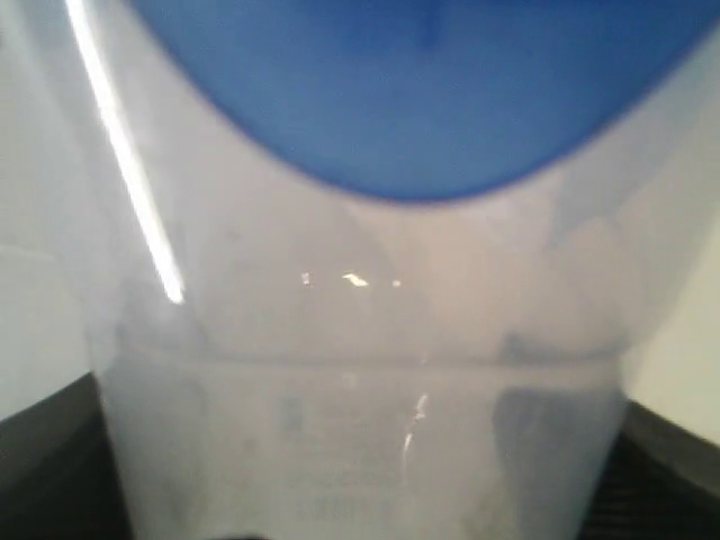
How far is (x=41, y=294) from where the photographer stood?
44.6cm

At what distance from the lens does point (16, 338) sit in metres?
0.438

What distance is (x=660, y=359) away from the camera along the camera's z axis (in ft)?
0.897

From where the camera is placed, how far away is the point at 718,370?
0.801 feet

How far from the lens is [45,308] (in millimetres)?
445

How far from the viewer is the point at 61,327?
44.2cm
